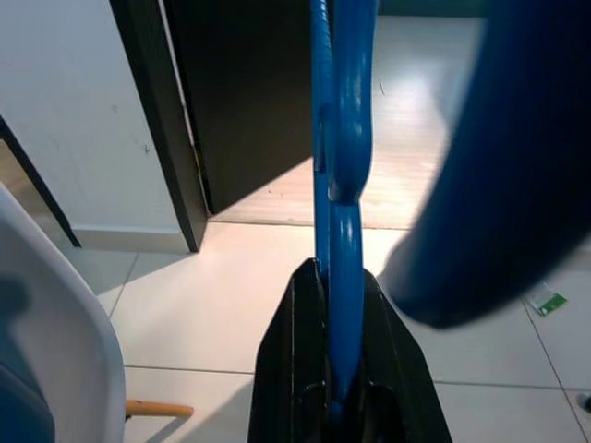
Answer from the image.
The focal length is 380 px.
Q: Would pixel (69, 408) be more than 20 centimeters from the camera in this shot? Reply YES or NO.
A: YES
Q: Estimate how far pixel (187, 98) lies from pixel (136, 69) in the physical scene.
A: Around 18.8 centimeters
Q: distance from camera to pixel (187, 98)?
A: Around 94.9 centimeters
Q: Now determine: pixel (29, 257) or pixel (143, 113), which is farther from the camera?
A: Pixel (143, 113)
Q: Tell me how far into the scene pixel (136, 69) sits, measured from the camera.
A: Around 76.9 centimeters
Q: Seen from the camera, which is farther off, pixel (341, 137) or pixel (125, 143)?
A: Pixel (125, 143)
